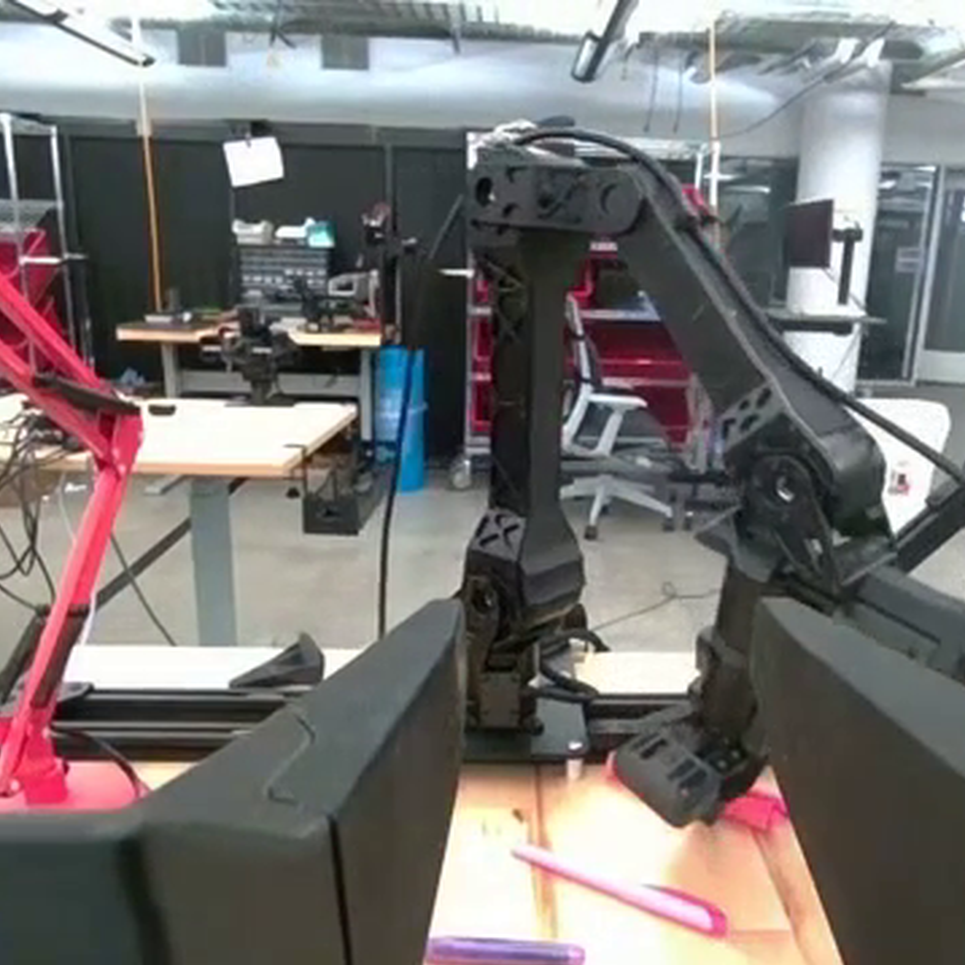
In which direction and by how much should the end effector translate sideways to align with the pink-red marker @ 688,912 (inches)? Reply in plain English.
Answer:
Something like 3 in to the right.
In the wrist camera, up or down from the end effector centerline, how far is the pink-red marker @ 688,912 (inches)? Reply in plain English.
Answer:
You need 13 in down.
